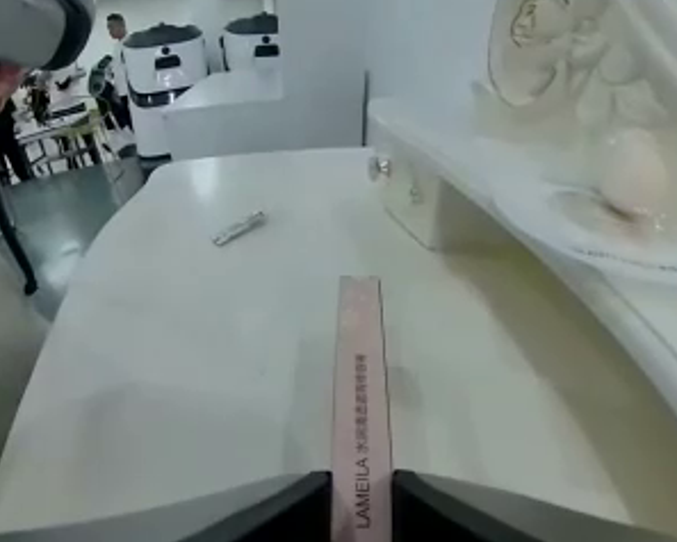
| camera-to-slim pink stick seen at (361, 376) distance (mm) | 128 |
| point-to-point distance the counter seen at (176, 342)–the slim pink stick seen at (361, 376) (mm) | 135 |
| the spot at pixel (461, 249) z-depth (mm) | 283 |
